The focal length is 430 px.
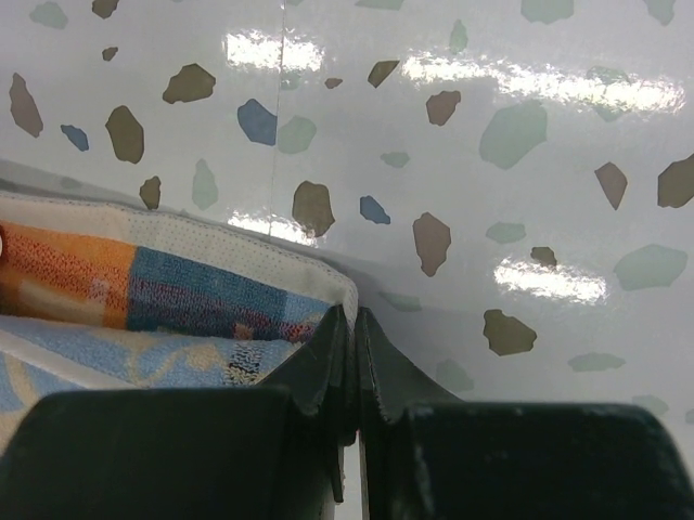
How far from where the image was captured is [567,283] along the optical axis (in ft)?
0.442

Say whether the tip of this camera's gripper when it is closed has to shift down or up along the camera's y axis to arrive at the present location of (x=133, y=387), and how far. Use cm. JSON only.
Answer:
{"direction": "down", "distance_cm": 2.1}

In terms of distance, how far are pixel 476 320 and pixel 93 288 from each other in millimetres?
142

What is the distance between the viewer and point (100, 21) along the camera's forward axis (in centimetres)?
13.7

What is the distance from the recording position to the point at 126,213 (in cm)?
15.2

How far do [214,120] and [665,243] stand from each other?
0.145m

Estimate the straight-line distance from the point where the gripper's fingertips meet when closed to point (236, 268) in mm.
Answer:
44

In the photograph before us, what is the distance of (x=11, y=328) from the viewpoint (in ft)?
0.474

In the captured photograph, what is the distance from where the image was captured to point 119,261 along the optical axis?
15.7 centimetres

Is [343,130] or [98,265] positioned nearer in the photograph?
[343,130]

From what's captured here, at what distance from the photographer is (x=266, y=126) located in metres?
0.137

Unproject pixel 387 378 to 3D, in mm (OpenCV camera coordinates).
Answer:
(6, 22, 84)

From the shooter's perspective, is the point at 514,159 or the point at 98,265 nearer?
the point at 514,159

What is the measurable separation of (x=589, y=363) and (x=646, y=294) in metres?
0.029

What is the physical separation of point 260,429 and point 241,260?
0.122 metres

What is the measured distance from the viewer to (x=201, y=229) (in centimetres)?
15.0

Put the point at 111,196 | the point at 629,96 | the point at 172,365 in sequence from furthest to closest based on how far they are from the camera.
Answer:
the point at 111,196
the point at 172,365
the point at 629,96

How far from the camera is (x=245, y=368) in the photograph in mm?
136

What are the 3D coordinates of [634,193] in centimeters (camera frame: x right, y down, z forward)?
(8.1, -2.1, 12.3)

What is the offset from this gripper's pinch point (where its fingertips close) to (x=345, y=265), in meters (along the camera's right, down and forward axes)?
(-0.002, -0.018, -0.003)

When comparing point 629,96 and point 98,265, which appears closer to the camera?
point 629,96

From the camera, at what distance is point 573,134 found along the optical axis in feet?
0.397

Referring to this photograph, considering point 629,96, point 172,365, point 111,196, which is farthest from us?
point 111,196

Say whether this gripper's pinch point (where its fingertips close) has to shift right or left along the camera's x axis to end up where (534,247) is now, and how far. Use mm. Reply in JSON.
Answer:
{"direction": "right", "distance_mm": 57}

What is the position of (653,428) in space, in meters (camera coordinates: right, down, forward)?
(0.023, 0.012, 0.032)

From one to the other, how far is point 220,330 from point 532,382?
0.113 meters
